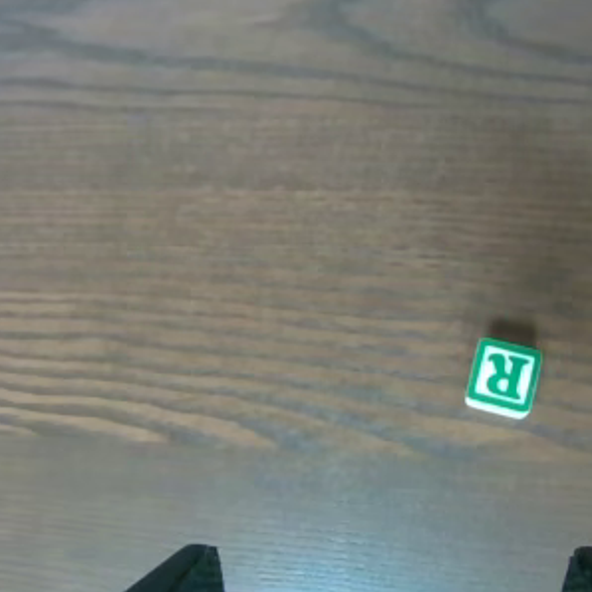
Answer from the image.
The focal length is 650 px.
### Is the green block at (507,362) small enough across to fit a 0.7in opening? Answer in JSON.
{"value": false}

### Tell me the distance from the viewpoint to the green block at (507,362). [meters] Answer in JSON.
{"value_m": 0.295}

